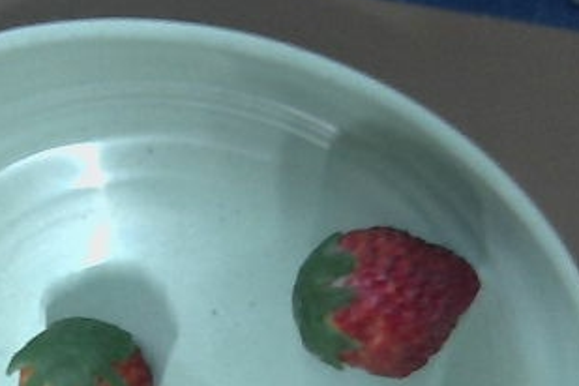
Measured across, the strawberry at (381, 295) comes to 3.2 cm.
